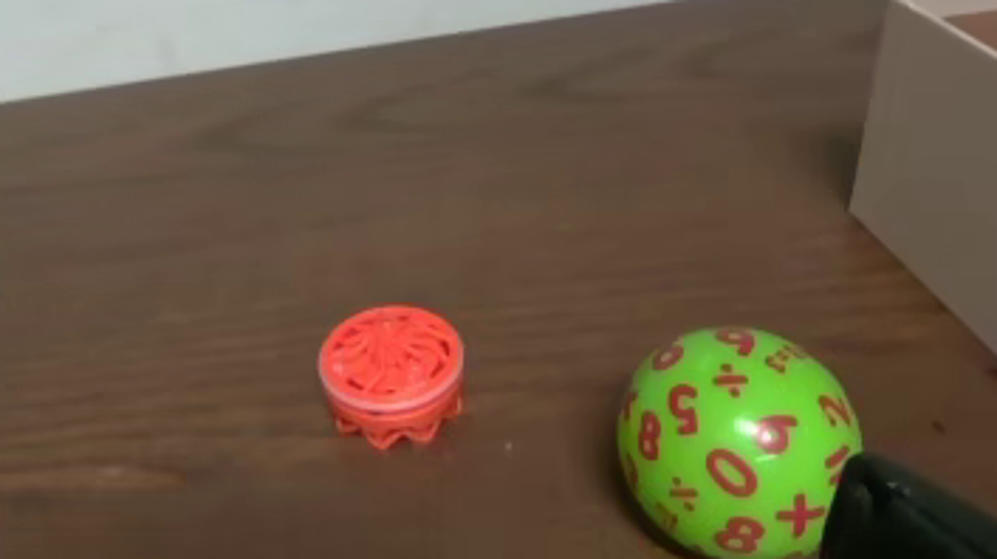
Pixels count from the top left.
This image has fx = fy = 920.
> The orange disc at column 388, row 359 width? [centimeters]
Approx. 4.9 centimeters.
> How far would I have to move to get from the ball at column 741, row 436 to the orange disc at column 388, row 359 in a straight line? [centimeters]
Approx. 12.5 centimeters.
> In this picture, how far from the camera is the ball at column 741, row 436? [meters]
Approx. 0.234 meters.
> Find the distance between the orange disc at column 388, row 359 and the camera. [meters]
Approx. 0.321 meters.
